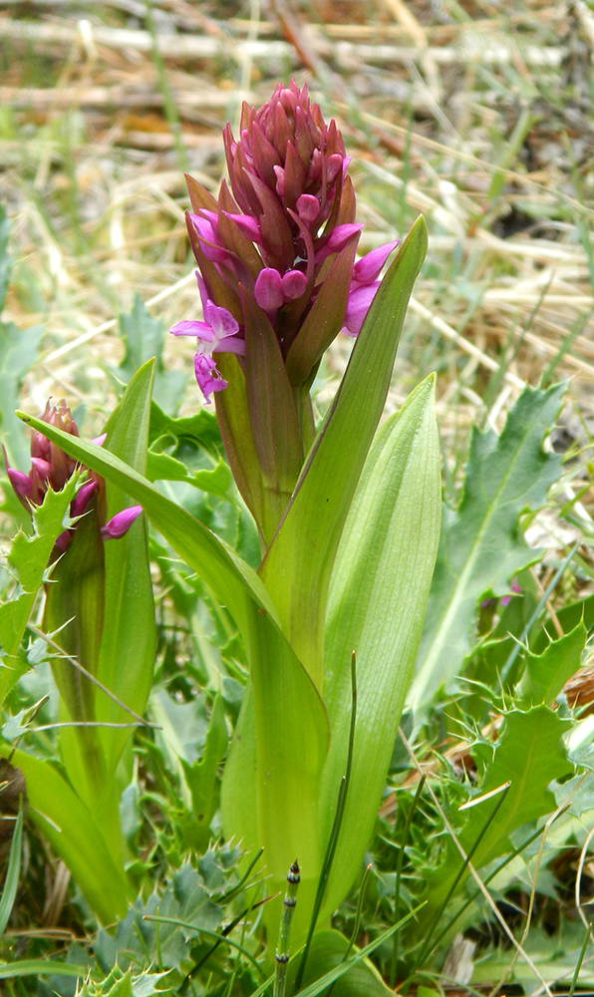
[INFO] distance from camera to the dactylorhiza euxina specimen near x=305, y=491: 250 millimeters
[INFO] nearest to cam (point x=297, y=821|point x=540, y=620): point x=297, y=821
[INFO] point x=345, y=442 depth value: 248 millimeters
[INFO] point x=278, y=838 camera distance: 275 millimeters
[INFO] true distance the dactylorhiza euxina specimen near x=305, y=491 to point x=540, y=620: 143 millimeters
